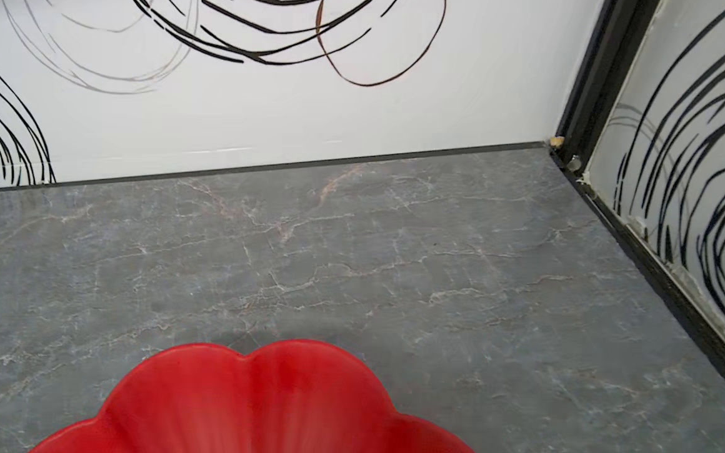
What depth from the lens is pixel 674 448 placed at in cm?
27.1

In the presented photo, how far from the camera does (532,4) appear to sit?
44.6 centimetres

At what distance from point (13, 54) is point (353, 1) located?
0.36 m

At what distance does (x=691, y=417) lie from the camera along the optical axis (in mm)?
286

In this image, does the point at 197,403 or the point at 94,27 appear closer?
the point at 197,403

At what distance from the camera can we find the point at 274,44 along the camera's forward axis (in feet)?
1.41

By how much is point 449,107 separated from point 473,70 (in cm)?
4.0

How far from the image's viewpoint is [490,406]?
0.28 m

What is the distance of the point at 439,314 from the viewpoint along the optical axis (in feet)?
1.08

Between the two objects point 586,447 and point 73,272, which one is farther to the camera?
point 73,272

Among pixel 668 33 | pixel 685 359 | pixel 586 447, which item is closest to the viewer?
pixel 586 447

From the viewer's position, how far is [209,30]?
1.351ft

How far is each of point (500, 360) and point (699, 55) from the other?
28.6 cm

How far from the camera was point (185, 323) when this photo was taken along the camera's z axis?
308 mm

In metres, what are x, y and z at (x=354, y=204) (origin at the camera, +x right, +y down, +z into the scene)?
(-0.013, -0.020, 0.421)

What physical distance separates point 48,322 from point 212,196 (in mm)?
192

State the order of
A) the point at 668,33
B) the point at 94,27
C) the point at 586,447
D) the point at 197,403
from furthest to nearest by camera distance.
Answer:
the point at 668,33 > the point at 94,27 > the point at 586,447 > the point at 197,403

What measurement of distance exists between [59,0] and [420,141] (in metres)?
0.41

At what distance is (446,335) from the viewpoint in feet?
1.03

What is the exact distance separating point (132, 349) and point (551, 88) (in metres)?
0.47

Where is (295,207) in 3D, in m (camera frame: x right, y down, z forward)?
(-0.070, -0.018, 0.415)

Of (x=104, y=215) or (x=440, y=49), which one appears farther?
(x=440, y=49)

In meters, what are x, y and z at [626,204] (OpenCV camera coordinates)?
(0.249, -0.019, 0.485)
